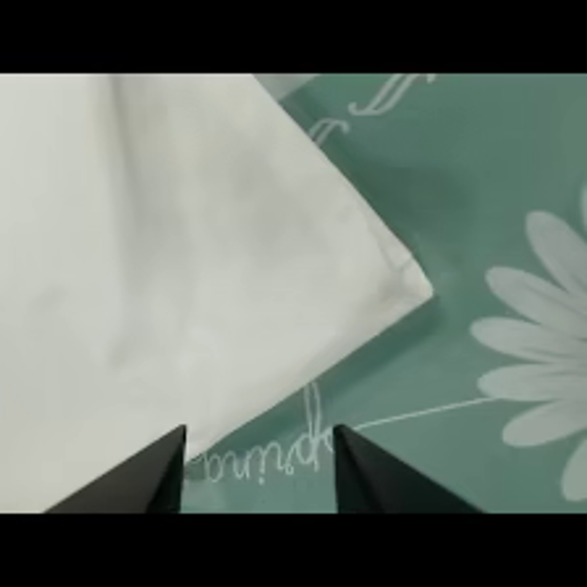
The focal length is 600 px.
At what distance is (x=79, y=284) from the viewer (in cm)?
34.2

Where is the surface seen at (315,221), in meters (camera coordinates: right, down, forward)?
(0.025, -0.044, 0.250)

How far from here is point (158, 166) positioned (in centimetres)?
28.6

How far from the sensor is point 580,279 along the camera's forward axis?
0.20m

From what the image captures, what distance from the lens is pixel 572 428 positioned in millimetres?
220

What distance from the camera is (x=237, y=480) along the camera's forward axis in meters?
0.32

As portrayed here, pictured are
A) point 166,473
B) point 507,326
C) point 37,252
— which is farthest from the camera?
point 37,252

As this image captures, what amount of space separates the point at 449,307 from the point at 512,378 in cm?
3.5

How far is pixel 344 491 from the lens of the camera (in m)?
0.18

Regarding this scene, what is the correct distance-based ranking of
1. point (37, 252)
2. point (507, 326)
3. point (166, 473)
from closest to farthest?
point (166, 473) < point (507, 326) < point (37, 252)

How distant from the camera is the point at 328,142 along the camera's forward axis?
0.773ft

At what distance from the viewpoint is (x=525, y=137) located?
19.8 centimetres

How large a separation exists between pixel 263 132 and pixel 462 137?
82 mm

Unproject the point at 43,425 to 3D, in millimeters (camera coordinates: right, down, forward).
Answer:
(-143, 67, 406)

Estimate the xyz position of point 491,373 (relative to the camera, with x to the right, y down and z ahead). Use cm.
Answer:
(9.1, 1.8, 23.0)

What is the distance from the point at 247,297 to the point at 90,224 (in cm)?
10.2

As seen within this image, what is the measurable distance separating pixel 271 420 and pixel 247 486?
0.153 feet

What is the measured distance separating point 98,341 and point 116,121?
12.5 cm

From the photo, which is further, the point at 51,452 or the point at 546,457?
the point at 51,452

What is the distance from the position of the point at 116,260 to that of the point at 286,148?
4.70 inches

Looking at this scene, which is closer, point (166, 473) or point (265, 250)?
point (166, 473)

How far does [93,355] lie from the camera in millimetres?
355
